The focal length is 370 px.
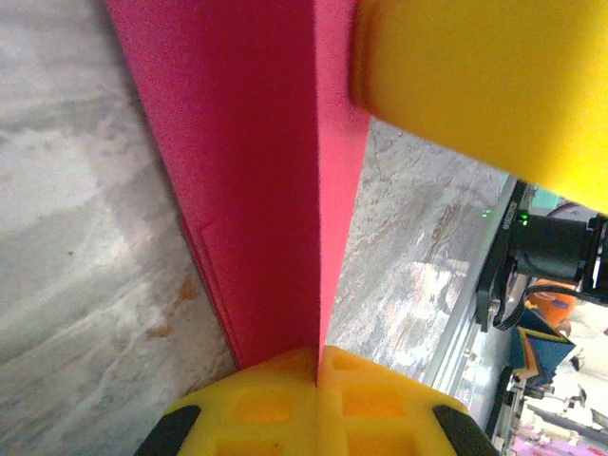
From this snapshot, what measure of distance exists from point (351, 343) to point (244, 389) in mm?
62

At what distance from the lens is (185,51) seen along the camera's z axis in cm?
4.8

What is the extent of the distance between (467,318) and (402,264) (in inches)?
7.25

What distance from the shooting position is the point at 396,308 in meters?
0.155

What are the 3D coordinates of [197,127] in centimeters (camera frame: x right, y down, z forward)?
(-1.6, -1.4, 5.3)

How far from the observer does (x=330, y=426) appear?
5.8 cm

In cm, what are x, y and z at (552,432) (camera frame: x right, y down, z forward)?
(164.9, 138.1, 249.3)

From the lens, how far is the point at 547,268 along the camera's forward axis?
1.139 ft

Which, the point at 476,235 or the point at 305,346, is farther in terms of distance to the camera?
the point at 476,235

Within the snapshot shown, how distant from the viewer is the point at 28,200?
0.043 metres

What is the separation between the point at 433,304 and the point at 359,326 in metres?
0.092

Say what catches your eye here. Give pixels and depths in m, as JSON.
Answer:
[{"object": "paper", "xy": [256, 171], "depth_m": 0.058}]

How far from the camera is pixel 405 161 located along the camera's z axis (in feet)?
0.442

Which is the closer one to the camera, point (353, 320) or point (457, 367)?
point (353, 320)

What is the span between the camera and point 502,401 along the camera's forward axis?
63.7cm

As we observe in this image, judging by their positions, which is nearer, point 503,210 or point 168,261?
point 168,261

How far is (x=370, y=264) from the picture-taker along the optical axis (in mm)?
126

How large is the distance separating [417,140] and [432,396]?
0.327ft
